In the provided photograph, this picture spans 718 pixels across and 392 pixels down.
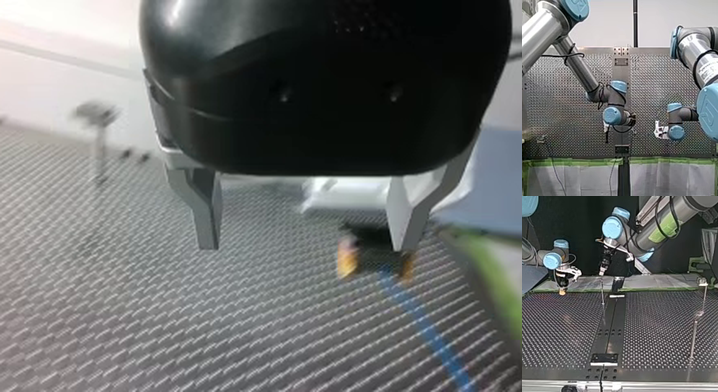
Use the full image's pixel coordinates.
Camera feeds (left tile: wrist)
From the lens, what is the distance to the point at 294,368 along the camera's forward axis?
0.437 m

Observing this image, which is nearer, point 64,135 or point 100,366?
point 100,366

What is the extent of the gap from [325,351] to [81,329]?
0.222 meters

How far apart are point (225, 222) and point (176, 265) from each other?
137 mm

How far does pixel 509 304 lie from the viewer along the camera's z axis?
2.093 feet

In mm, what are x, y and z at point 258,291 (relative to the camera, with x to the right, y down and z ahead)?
(-3, 104, 537)

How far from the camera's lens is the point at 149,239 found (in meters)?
0.589

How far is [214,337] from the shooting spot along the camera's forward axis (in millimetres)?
453

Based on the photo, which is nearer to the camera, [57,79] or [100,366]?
[100,366]

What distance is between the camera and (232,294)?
1.712 feet

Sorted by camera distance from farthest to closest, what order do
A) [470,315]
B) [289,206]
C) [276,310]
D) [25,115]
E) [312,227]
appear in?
[25,115] > [289,206] > [312,227] > [470,315] > [276,310]

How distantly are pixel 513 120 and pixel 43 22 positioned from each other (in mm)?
1052

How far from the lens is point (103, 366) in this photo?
1.287 ft

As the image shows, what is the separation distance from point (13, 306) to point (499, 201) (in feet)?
2.657

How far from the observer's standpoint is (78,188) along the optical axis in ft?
2.203

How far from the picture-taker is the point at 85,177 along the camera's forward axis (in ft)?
2.323

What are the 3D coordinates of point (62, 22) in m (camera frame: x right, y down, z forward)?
(-0.429, -0.376, 1.100)
